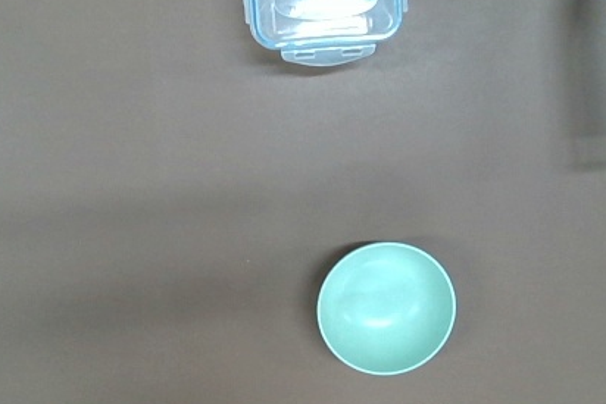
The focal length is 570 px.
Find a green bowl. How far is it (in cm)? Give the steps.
Pixel: (389, 294)
Endpoints: (318, 309), (455, 309)
Size in the image = 455 - 318 = 137 px
Actual size ≈ 13.7 cm
Distance from the camera = focal length × actual size / size in the image = 570 × 13.7 / 137 = 57.0 cm
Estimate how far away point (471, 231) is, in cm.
58.9
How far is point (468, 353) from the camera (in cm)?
61.2
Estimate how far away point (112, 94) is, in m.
0.566
